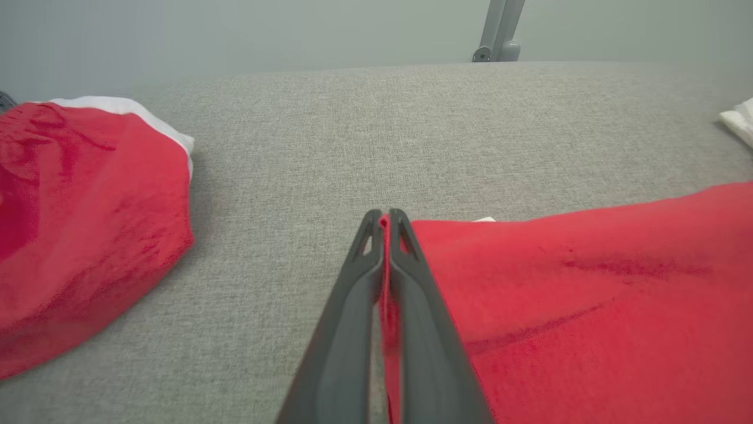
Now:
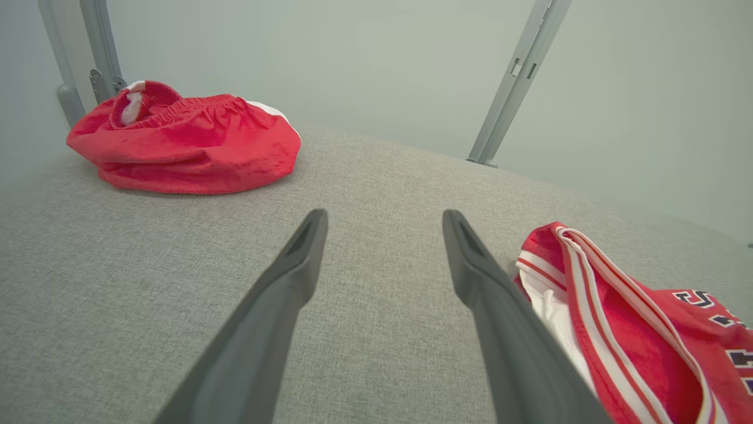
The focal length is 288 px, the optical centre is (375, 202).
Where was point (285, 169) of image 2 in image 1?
[173, 247]
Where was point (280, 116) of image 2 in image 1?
[132, 115]
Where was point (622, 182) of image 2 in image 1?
[687, 24]
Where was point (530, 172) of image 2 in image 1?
[566, 42]
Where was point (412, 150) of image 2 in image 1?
[412, 76]
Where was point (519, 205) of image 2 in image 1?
[636, 138]
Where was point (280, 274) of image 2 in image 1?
moved
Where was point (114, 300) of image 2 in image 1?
out of view
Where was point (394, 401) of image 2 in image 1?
out of view
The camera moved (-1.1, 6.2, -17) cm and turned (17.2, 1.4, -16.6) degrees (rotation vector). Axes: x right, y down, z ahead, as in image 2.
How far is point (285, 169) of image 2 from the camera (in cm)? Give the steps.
Match in image 1: (173, 247)
Lens distortion: small
Corrected for the turn = (173, 247) rotated by (-17.2, -1.4, 16.6) degrees = (131, 274)
Shift in x = 131 − 285 = -154 px
Pixels from centre = 131 − 375 = -244 px
Depth = (focal length × move right − pixels from centre × move ahead) ÷ shift = (288 × (-1.1) − (-244) × (-17)) ÷ (-154) = (-316.8 − 4148) ÷ (-154) = -4464.8 ÷ (-154) = 29.0 cm
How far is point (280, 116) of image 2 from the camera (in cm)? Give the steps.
Match in image 1: (132, 115)
Lens distortion: too large to triangulate
Depth by eye ≈ 32.4 cm
